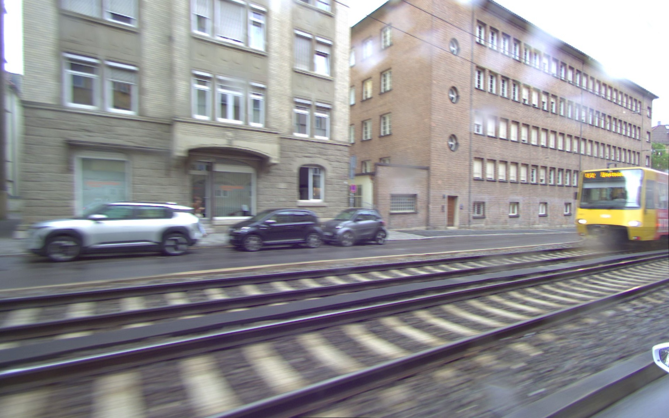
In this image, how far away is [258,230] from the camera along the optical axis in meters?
12.0

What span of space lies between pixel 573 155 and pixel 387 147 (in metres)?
22.9

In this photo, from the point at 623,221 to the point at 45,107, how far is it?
917 inches

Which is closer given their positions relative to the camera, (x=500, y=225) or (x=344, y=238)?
(x=344, y=238)

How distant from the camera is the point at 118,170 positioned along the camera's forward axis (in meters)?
14.1

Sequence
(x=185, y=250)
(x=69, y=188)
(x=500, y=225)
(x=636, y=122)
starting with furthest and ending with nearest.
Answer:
(x=636, y=122), (x=500, y=225), (x=69, y=188), (x=185, y=250)

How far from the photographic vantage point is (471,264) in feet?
33.2

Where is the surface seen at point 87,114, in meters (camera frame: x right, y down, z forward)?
(-9.39, -3.50, 12.91)

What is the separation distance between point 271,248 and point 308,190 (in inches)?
281

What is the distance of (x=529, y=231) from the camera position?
1026 inches

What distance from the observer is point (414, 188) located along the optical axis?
76.0 ft

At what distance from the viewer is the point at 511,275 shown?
797 centimetres

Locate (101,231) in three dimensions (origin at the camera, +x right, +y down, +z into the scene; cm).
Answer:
(-644, 53, 939)

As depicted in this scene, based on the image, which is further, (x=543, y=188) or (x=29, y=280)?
(x=543, y=188)

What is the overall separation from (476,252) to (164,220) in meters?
9.90

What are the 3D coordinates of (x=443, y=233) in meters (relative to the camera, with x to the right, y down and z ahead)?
(6.33, 1.26, 20.36)

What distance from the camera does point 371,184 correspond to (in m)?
21.5

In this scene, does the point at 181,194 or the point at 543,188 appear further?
the point at 543,188

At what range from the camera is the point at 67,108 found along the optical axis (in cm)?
1253

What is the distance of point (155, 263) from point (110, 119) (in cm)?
808

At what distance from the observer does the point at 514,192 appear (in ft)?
98.3

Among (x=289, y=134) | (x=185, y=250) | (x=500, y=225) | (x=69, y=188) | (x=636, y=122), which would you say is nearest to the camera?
(x=185, y=250)

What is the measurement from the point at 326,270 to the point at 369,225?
6947 mm
